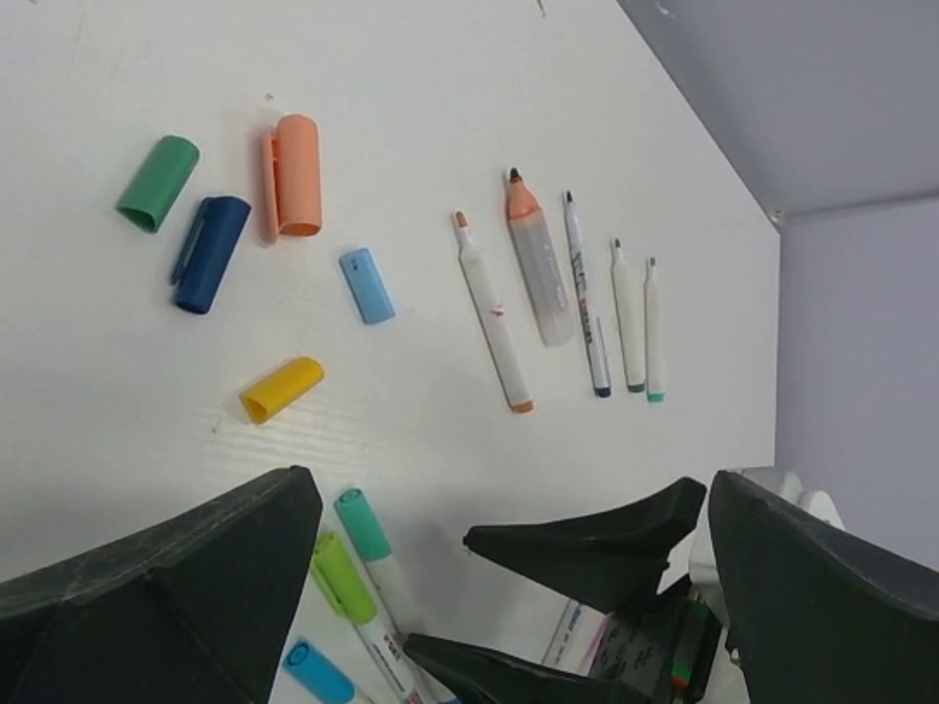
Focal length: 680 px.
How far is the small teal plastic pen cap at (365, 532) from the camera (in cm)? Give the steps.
True span ≈ 3.3 cm
Opposite edges: (345, 491), (379, 560)
Apparent span = √((379 - 345)² + (560 - 491)²) = 77 px
Distance from the camera = focal length · true span / apparent span = 680 · 3.3 / 77 = 29.1 cm
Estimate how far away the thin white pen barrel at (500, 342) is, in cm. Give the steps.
True span ≈ 8.8 cm
Opposite edges: (469, 249), (522, 404)
Apparent span = √((522 - 469)² + (404 - 249)²) = 164 px
Distance from the camera = focal length · true span / apparent span = 680 · 8.8 / 164 = 36.5 cm
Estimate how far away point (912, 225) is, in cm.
83.9
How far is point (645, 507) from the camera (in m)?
0.273
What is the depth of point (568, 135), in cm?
43.1
